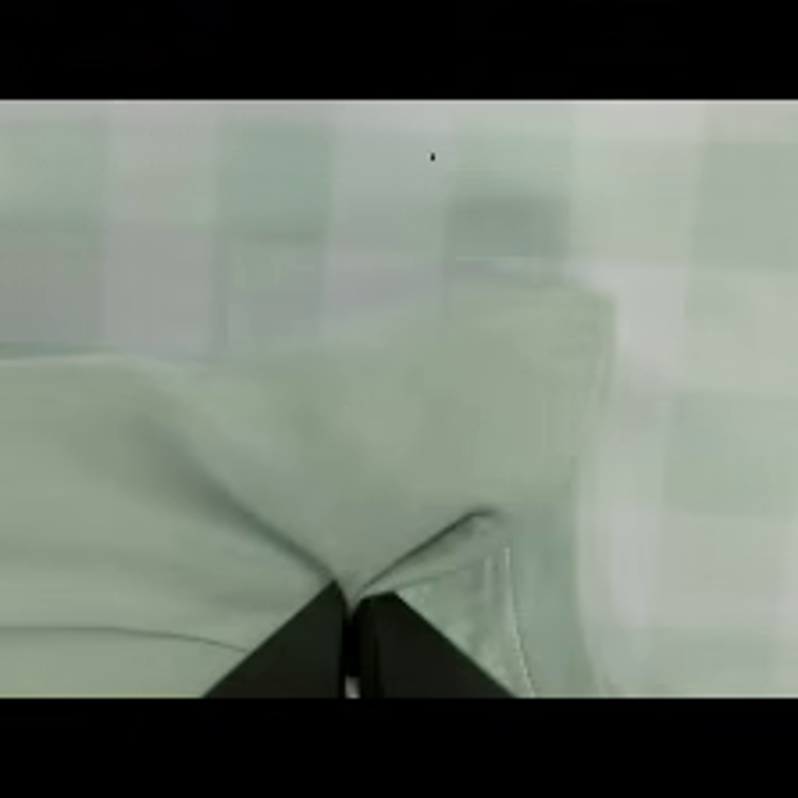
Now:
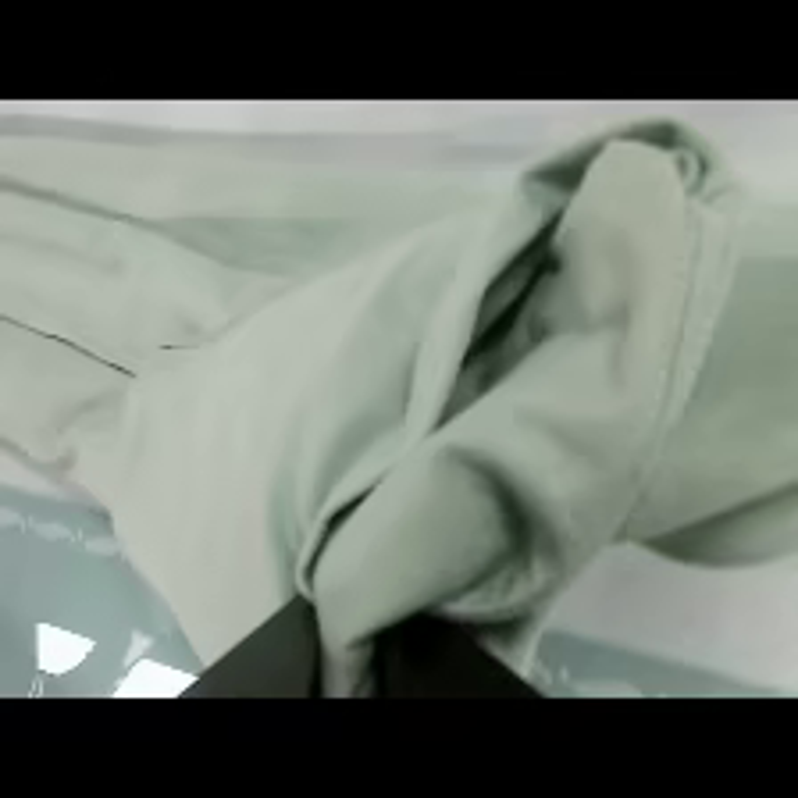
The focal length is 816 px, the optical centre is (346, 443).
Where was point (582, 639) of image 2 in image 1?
out of view
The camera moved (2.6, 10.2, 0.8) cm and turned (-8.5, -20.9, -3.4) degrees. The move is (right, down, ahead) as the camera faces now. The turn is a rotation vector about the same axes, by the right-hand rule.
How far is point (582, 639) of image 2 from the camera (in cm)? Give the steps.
Same point in image 1: out of view, so can't triangulate
Depth by eye ~ 31.5 cm
